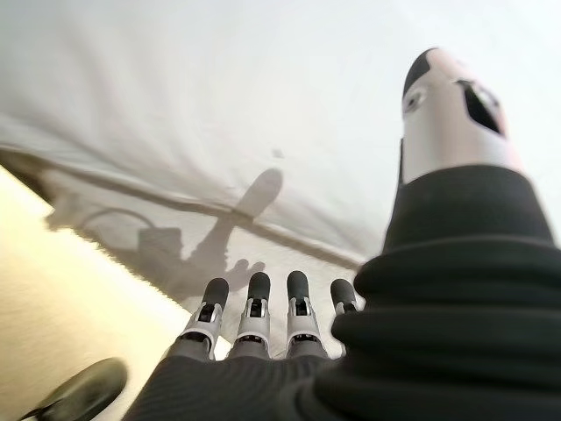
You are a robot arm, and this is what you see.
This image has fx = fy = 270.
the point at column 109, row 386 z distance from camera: 366 millimetres.
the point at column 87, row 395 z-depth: 352 millimetres.
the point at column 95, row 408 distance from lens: 353 millimetres.
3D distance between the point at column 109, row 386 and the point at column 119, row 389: 15 millimetres.
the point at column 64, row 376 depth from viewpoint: 353 millimetres.
